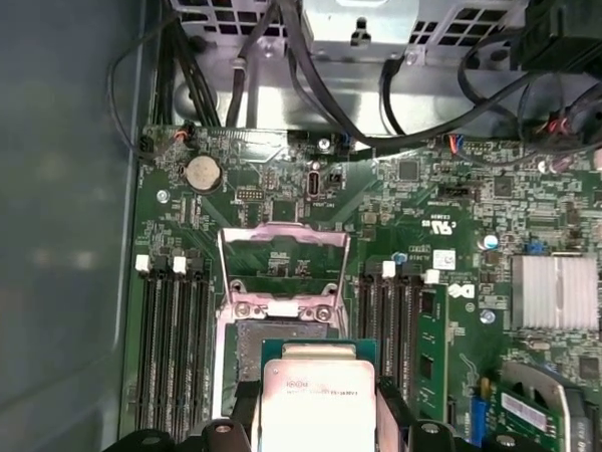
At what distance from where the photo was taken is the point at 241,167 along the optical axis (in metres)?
0.240

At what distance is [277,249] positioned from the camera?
235 mm

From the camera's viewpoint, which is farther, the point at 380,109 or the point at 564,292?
the point at 380,109

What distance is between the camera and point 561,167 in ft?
0.800

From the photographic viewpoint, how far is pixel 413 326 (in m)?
0.227

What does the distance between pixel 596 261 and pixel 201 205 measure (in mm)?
240

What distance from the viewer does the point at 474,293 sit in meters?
0.236

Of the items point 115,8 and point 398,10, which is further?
point 115,8

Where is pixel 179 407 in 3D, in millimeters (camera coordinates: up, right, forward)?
(-103, -69, 221)

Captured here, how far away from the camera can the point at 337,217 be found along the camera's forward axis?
0.238 m

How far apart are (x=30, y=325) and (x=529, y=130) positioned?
278mm

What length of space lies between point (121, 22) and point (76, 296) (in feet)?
0.479

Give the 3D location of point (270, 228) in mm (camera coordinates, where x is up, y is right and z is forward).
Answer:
(-2, -18, 233)

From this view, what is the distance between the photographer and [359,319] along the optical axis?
0.749ft

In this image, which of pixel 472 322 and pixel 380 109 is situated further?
pixel 380 109

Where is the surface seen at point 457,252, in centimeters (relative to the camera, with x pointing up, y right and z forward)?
(-1.6, 9.3, 23.8)

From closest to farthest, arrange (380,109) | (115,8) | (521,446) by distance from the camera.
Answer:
1. (521,446)
2. (115,8)
3. (380,109)

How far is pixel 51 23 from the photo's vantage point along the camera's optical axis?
0.483 feet

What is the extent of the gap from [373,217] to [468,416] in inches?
5.01

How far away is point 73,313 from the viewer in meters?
0.176

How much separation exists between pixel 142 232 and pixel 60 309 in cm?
7.6

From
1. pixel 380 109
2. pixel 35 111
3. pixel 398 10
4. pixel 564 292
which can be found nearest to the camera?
pixel 35 111

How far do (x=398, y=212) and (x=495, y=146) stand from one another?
7.4cm
